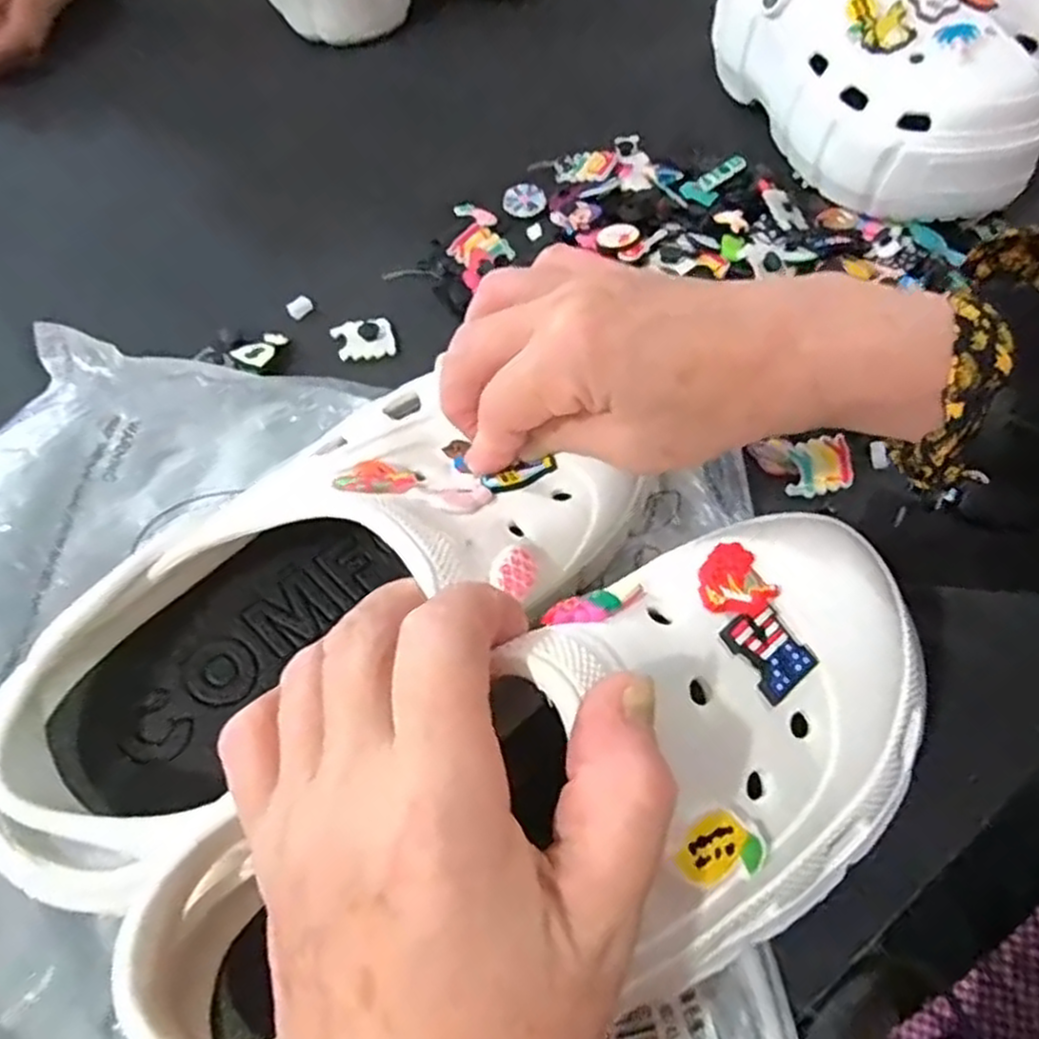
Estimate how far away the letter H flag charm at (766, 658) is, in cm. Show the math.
Endpoints: (734, 616), (795, 689)
Actual span ≈ 2.8 cm
Span in the image = √((795 − 734)² + (689 − 616)²) = 95 px
Focal length ≈ 750 px
Distance from the camera = focal length × actual span / span in the image = 750 × 2.8 / 95 = 22.1 cm
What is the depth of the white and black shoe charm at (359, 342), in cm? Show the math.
Endpoints: (331, 337), (393, 329)
Actual span ≈ 3.4 cm
Span in the image = √((393 − 331)² + (337 − 329)²) = 63 px
Distance from the camera = focal length × actual span / span in the image = 750 × 3.4 / 63 = 40.5 cm
